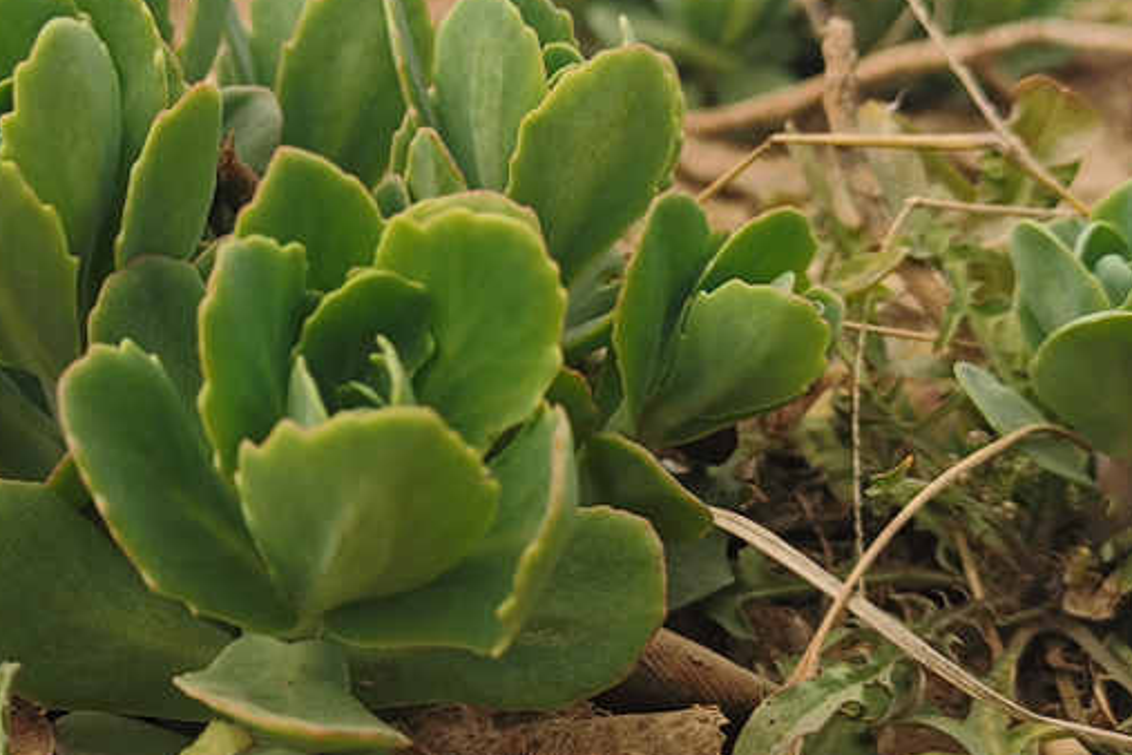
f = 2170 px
[request] What is the distance between the green succulent plant at pixel x=311, y=519 and the fleshy green leaf at pixel x=554, y=635, measured point to point?
[reply] 4.7 centimetres.
[request] What is the distance between point x=313, y=117 and point x=1095, y=394, measured point to point?
[reply] 12.4 centimetres.
[request] Check which of point x=159, y=479 and point x=1095, y=394 is farther from the camera.
[reply] Point x=1095, y=394.
[request] Please compare point x=382, y=298 and point x=313, y=117 and say which is nearer to the camera.
[reply] Point x=382, y=298.
[request] Could you estimate how far the fleshy green leaf at pixel x=554, y=635 is from the camera?
[reply] 27.7 centimetres.
